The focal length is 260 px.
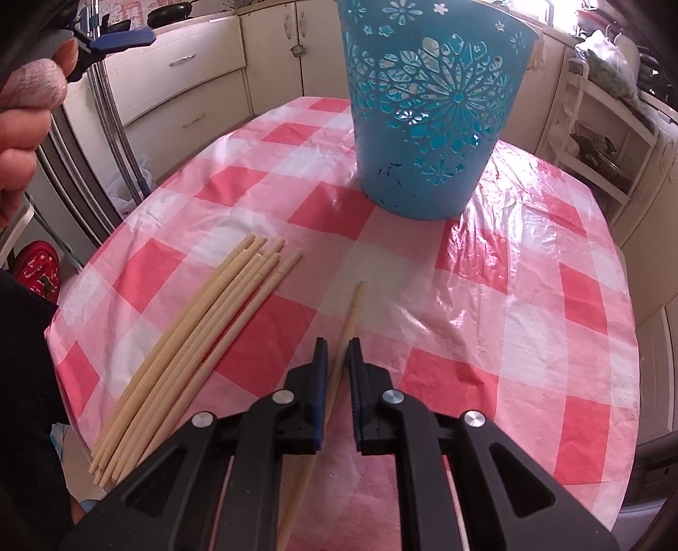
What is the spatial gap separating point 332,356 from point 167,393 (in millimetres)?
95

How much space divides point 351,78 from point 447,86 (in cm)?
6.4

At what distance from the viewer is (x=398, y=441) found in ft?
0.203

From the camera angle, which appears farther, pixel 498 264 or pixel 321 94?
pixel 321 94

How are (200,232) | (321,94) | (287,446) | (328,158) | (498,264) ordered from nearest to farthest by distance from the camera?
(287,446), (498,264), (200,232), (328,158), (321,94)

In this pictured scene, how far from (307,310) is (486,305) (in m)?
0.107

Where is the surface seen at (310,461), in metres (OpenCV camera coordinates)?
(-0.013, 0.080, 0.097)

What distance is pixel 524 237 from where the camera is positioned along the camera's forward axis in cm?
17.4

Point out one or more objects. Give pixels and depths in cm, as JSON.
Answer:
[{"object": "holder", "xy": [432, 106], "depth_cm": 10.8}, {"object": "desk", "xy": [509, 297], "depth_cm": 14.3}]

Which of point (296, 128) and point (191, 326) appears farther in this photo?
point (296, 128)

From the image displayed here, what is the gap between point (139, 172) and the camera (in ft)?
1.454

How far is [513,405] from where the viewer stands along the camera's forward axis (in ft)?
0.342

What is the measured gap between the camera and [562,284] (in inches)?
5.76

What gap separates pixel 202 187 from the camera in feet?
0.709

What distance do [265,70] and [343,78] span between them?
43.8 cm

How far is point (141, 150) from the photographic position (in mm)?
746

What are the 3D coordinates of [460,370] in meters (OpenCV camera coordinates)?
(0.063, 0.045, 0.119)

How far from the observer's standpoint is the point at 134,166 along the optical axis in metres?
0.420
